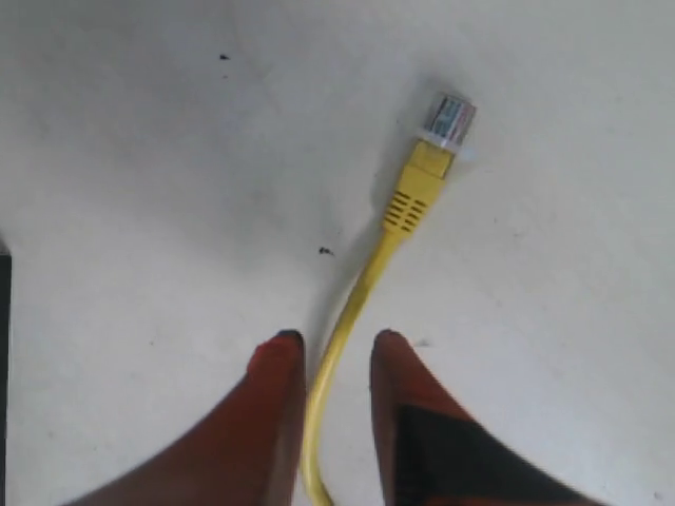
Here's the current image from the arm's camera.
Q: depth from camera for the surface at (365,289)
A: 0.143 meters
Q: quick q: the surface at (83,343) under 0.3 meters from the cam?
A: yes
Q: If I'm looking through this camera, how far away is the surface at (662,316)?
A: 0.141 meters
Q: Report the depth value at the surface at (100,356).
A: 0.158 meters
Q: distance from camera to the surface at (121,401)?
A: 0.158 meters
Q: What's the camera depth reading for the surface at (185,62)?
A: 0.149 meters
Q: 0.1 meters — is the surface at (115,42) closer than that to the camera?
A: no
